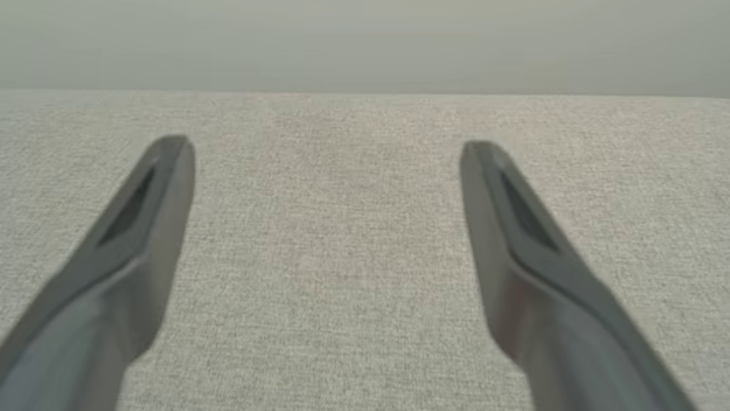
Guess how far the spot at column 131, row 17 is from the lens. Roughly is fine. Reply in plain English. 675 millimetres, roughly.
Along the viewing direction, how far away is the spot at column 321, row 111? Roughly is fine. Reply in plain English. The depth is 456 millimetres.
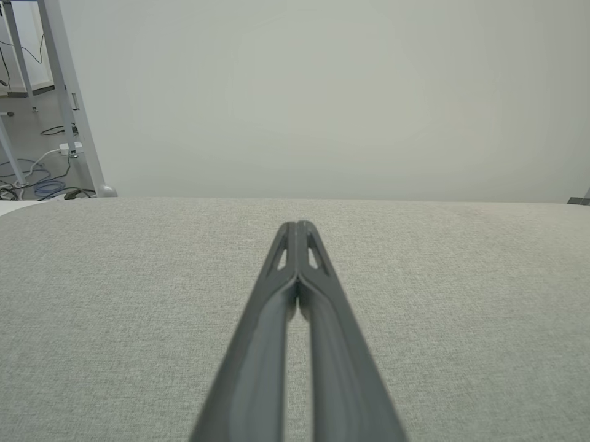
Guess how far the spot at column 67, row 399 is from the lens. Roughly is fine. Reply in plain English. 201 millimetres, roughly.
Along the viewing direction, how far away is the spot at column 479, row 382? Roughly is fine. Reply in plain English. The depth is 233 millimetres.
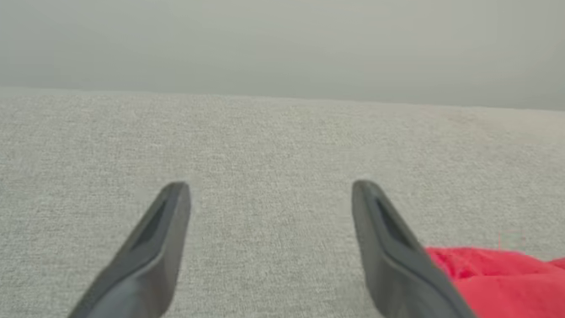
Guess how far the spot at column 231, row 51 is from the lens. Roughly is fine. Reply in plain English. 643 millimetres, roughly.
Along the viewing direction, how far away is the spot at column 293, row 221? Roughly is fine. Reply in plain English. The depth is 272 millimetres.
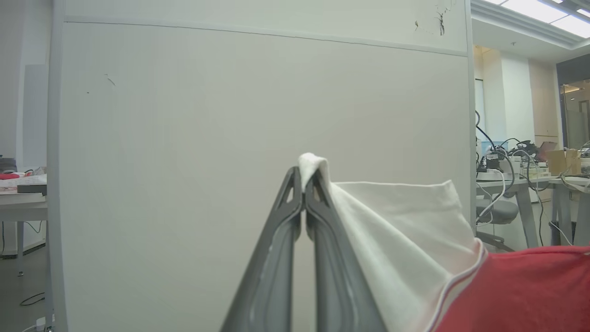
Guess how far the spot at column 115, row 127 is from the lens. Roughly is fine. Reply in plain English. 544 millimetres, roughly.
Along the viewing direction, how far away is the spot at column 206, row 179? Roughly is fine. Reply in plain English. The depth is 580 millimetres.
